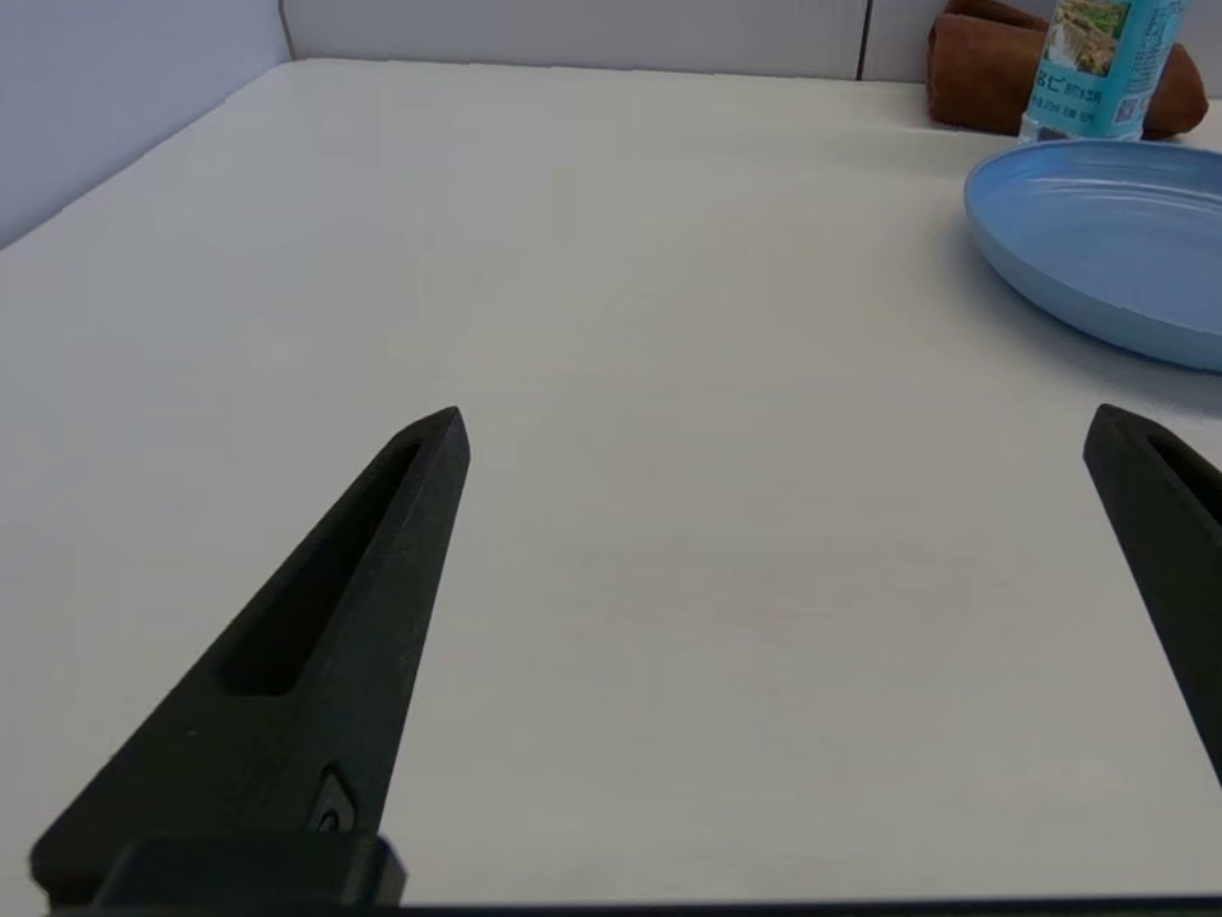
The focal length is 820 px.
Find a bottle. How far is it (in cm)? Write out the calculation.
Position in the image: (1106, 49)
Endpoints: (1042, 53), (1155, 86)
Span in pixels = sqrt((1155 - 1042)**2 + (86 - 53)**2) = 118 px
Physical span ~ 6.2 cm
Distance = focal length * physical span / span in pixels = 820 * 6.2 / 118 = 43.1 cm
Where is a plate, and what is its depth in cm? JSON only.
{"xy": [1198, 252], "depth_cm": 39.3}
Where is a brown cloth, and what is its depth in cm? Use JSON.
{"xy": [988, 36], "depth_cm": 51.2}
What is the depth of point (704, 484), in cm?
26.2
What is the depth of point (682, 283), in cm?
35.7
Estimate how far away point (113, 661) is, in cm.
20.3
